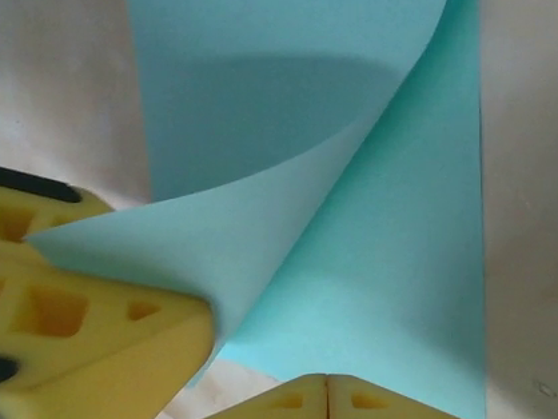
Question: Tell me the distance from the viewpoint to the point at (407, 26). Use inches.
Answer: 3.6 inches

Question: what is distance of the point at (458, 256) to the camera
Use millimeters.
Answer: 94 millimeters

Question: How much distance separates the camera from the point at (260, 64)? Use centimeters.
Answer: 11.8 centimeters

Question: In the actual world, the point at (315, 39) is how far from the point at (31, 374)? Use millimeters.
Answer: 78 millimeters

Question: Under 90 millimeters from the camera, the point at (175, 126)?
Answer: No

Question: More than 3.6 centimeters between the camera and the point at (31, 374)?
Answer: Yes

